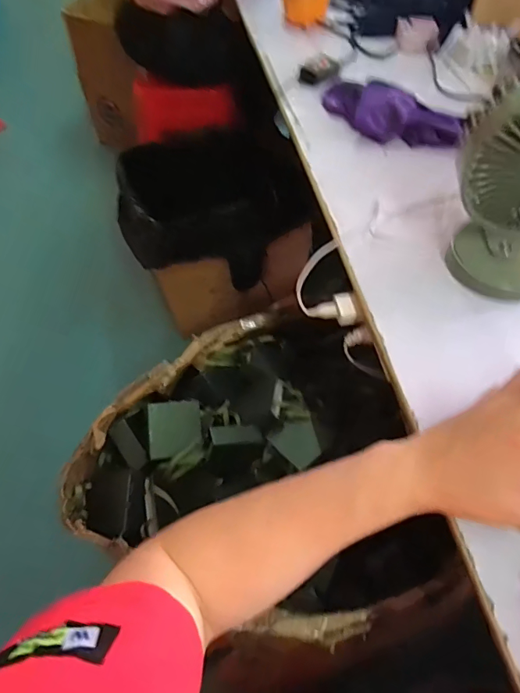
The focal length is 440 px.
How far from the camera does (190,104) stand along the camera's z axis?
1.346 m

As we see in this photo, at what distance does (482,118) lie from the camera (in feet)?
1.503

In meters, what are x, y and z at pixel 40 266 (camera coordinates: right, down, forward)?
(-0.872, -0.319, 1.767)

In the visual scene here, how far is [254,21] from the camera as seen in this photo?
3.364 feet

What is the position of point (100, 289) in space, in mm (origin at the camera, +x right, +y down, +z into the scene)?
(-658, -237, 1829)

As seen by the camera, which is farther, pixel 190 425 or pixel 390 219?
pixel 190 425

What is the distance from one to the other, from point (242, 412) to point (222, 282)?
1.827ft

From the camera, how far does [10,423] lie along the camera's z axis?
1635 mm

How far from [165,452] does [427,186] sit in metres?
0.581

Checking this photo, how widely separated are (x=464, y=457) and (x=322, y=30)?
40.46 inches

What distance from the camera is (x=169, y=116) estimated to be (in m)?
1.346

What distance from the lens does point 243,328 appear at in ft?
2.984

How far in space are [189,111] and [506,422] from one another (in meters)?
1.362

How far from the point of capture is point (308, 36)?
0.974 metres

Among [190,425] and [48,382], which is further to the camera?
[48,382]

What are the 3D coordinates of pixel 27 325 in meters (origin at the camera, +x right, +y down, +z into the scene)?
(-0.905, -0.081, 1.728)

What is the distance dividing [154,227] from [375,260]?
66.8 centimetres

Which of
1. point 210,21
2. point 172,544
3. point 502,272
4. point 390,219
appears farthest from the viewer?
point 210,21

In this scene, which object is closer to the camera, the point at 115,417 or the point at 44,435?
the point at 115,417

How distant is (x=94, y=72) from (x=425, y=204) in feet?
5.821

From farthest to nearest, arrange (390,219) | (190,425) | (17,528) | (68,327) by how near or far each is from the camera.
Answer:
(68,327) > (17,528) > (190,425) > (390,219)

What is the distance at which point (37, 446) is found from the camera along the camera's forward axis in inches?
66.04

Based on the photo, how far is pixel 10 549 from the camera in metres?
1.525
